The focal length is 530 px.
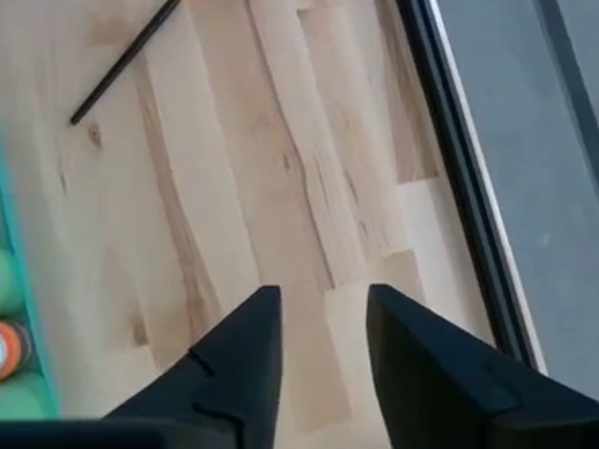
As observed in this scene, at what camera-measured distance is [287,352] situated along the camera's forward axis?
39.6 cm

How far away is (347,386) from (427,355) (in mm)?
345

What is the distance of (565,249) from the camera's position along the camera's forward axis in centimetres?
154.4

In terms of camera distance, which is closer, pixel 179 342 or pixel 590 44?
pixel 179 342

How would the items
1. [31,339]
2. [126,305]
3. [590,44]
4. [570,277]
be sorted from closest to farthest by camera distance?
[31,339] → [126,305] → [570,277] → [590,44]

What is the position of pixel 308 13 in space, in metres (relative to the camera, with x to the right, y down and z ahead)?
(0.007, -0.178, 0.447)

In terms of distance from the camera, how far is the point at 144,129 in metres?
0.39

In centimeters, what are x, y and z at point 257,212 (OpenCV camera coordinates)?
(-3.2, -1.0, 40.7)

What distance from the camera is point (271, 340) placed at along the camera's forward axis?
8.2 centimetres

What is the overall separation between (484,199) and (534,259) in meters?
1.17

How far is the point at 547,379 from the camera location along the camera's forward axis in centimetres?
6.8

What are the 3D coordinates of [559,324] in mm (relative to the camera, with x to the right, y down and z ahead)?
(722, 278, 1493)

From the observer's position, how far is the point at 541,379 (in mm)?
68

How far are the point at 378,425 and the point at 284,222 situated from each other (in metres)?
0.17

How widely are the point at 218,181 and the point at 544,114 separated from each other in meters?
1.47

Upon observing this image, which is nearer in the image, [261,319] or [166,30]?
[261,319]

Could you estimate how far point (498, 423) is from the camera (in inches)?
2.35

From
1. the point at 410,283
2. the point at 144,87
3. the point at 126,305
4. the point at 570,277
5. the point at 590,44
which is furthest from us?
the point at 590,44

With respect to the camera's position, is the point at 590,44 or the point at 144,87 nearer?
the point at 144,87

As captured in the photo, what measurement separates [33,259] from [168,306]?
9.6 centimetres

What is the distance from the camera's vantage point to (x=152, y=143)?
390 mm

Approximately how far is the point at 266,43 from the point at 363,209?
156mm

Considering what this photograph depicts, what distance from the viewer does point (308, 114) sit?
432mm
